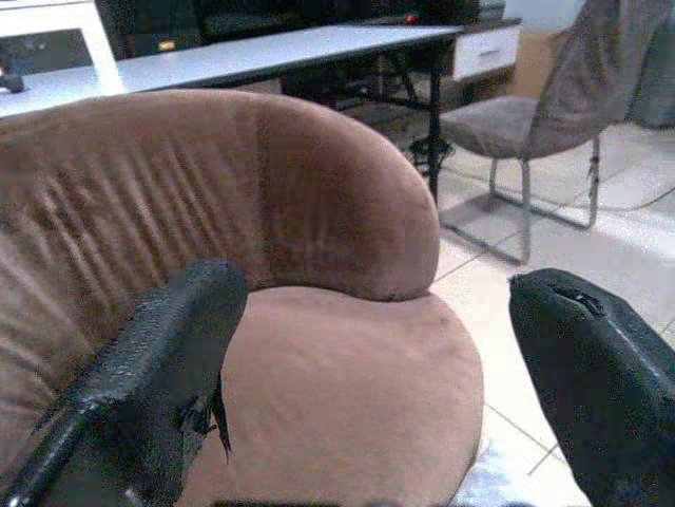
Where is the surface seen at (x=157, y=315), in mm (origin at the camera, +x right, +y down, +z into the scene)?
(-31, 11, 72)

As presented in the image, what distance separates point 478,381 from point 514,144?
0.908m

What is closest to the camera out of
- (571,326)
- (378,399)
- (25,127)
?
(571,326)

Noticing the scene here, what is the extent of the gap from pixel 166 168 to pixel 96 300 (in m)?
0.242

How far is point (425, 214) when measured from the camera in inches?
27.73

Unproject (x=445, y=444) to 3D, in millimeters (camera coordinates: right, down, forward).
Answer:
(130, 234, 519)

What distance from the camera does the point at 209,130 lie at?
74.9cm

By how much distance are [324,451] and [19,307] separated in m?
0.469

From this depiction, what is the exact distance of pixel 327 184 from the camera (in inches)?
28.71

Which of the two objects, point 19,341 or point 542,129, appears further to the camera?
point 542,129

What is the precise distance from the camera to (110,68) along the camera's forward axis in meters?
1.184

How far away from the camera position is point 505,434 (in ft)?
3.049

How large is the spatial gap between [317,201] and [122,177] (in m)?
0.320

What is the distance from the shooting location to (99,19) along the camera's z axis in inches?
51.09

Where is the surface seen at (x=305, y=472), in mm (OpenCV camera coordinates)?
(-38, 251, 485)

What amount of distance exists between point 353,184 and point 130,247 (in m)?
0.381

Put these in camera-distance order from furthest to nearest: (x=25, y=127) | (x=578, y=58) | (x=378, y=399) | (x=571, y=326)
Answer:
(x=578, y=58) > (x=25, y=127) > (x=378, y=399) > (x=571, y=326)

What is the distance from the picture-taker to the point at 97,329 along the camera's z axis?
693 mm

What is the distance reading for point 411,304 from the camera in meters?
0.748

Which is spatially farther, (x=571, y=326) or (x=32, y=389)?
(x=32, y=389)

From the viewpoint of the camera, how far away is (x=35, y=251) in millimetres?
627

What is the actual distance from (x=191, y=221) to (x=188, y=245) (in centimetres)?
4.3

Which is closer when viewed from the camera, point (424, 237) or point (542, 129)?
point (424, 237)
